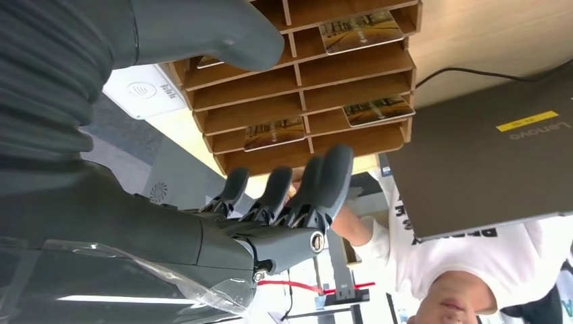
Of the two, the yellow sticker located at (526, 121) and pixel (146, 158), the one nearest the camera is the yellow sticker located at (526, 121).
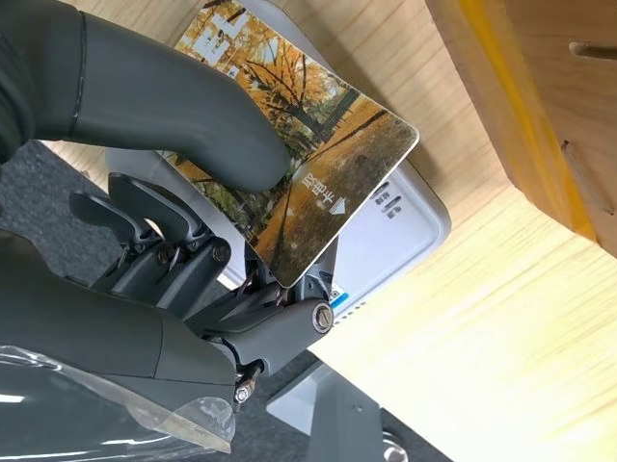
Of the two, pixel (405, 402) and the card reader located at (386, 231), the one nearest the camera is the card reader located at (386, 231).
